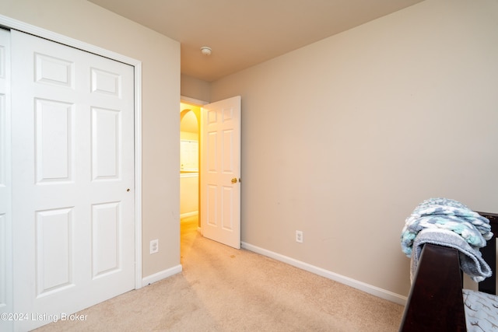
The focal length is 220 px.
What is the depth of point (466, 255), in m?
0.81
